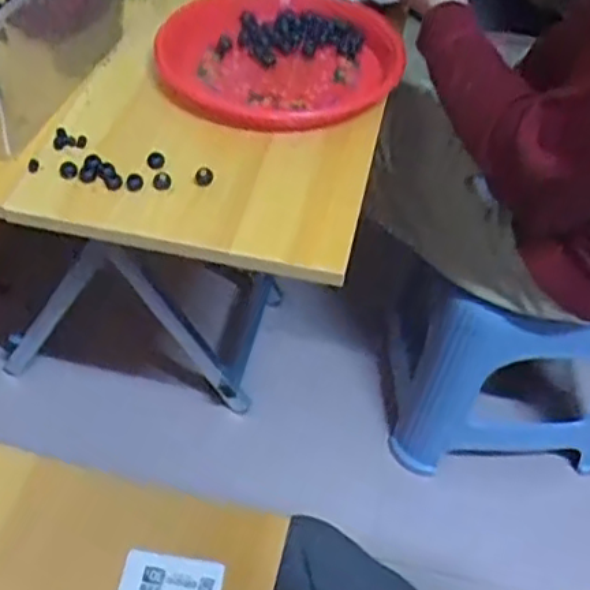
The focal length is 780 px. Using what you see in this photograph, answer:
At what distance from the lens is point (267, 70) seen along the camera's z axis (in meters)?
0.825

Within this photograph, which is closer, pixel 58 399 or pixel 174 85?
pixel 174 85

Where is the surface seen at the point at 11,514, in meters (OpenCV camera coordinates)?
(-0.177, 0.137, 0.478)

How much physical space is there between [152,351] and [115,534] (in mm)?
664

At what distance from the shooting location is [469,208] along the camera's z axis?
2.904 ft

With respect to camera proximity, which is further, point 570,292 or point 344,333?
point 344,333

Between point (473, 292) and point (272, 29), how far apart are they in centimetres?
36.7

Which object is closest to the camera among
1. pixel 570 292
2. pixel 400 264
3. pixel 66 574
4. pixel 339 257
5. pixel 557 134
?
pixel 66 574

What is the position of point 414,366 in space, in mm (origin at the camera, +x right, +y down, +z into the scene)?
(159, 96, 1047)

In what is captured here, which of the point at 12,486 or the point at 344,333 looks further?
the point at 344,333

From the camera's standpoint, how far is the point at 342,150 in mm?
759

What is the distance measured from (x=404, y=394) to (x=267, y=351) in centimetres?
20.2

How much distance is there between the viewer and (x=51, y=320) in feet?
3.629

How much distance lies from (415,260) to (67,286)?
1.547 feet

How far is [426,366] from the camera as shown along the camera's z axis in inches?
40.53

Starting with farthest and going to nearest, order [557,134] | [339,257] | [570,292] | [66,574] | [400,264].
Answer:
[400,264], [570,292], [339,257], [557,134], [66,574]

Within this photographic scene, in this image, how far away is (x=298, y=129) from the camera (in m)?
0.761

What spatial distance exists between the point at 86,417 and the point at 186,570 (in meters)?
0.689

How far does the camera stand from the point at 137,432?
1108 millimetres

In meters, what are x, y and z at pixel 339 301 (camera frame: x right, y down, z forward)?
(0.061, 0.009, 1.088)

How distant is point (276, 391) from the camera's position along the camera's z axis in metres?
1.120

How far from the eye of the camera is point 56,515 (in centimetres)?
48.1

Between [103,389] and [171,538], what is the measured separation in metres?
0.692
